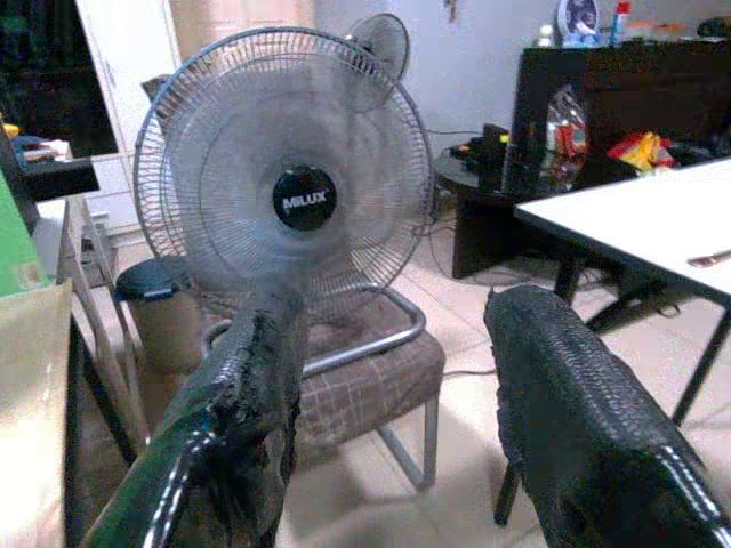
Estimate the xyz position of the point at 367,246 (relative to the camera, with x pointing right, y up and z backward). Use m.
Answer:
(0.005, 0.040, -0.765)

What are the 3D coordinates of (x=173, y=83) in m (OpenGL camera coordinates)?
(-0.239, 0.234, -0.583)

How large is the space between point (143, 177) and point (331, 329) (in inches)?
15.05

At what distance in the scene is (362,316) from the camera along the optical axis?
0.836 meters

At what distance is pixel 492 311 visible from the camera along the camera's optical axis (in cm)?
9.5

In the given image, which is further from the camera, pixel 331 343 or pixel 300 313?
pixel 331 343

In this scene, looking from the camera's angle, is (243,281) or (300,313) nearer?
(300,313)

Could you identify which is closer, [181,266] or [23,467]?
[23,467]

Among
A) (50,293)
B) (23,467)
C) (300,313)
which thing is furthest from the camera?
(50,293)

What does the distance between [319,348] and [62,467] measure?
18.95 inches

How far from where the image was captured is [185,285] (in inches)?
26.05

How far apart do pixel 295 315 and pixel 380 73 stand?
65.1 cm

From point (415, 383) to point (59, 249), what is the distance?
0.597 m

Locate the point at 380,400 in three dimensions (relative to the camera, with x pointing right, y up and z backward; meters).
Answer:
(0.028, -0.217, -0.778)

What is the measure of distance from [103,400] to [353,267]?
1.608ft

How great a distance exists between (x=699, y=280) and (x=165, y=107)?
631mm

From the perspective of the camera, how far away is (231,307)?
2.313 feet

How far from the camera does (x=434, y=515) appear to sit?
0.919 metres

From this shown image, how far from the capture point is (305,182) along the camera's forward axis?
2.114ft

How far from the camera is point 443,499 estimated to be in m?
0.944

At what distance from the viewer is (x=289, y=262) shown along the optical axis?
2.329 feet

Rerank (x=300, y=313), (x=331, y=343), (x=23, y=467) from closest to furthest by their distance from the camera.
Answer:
(x=300, y=313) < (x=23, y=467) < (x=331, y=343)

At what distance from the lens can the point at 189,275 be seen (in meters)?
0.658
